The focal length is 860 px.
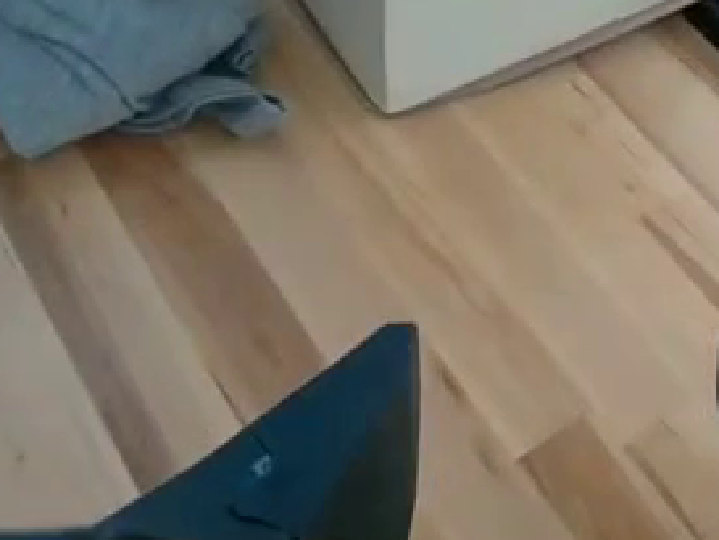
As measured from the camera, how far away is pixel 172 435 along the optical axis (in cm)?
36.0

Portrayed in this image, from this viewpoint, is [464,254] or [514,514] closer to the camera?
[514,514]

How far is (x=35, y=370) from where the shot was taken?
372 mm

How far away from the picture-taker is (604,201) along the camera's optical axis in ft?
1.422

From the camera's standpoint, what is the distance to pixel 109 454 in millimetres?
355

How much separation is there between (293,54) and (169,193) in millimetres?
110

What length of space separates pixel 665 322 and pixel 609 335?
31 mm

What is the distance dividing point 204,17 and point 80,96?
0.066m

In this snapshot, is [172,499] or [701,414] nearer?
[172,499]

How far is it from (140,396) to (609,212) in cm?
23.8

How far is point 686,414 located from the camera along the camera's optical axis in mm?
372

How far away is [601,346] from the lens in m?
0.389

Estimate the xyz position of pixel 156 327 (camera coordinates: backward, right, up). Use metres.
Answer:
(-0.384, -0.083, -0.024)

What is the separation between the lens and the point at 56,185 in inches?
16.53

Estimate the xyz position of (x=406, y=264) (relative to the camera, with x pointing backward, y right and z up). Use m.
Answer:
(-0.407, 0.024, 0.003)

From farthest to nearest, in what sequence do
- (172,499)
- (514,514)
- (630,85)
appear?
(630,85), (514,514), (172,499)

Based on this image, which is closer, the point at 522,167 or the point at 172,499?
the point at 172,499

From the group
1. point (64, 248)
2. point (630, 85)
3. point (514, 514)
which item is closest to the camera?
point (514, 514)

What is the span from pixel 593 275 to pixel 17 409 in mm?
255

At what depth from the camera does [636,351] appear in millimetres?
388

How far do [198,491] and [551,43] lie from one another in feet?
1.414

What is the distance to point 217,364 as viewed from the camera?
37.7 cm

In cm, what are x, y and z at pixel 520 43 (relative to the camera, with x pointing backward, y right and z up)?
(-44.4, 8.6, 12.1)
